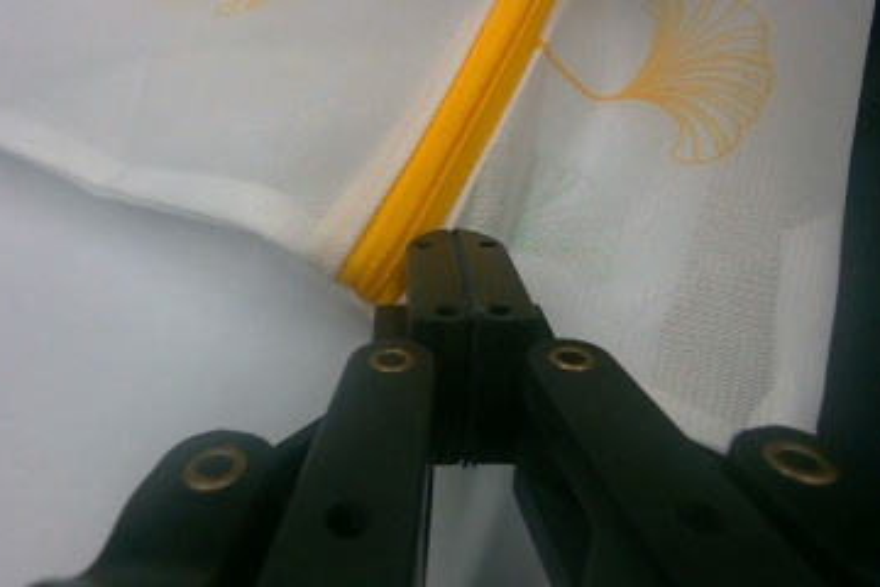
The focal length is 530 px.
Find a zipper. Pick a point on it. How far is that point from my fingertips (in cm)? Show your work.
Where the fingertips would meet: at (463, 303), depth ≈ 11.2 cm
Zipper: at (473, 125), depth ≈ 11.8 cm
Ahead = object depth − fingertip depth = 11.8 − 11.2 = 0.6 cm
Right of the fingertips ≈ 0.3 cm
Down from the fingertips ≈ -3.9 cm
Straight-line distance = √(ahead² + right² + down²) = √(0.6² + 0.3² + (-3.9)²) = 4.0 cm
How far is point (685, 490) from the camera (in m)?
0.051
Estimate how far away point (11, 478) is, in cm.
10.6
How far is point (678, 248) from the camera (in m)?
0.110
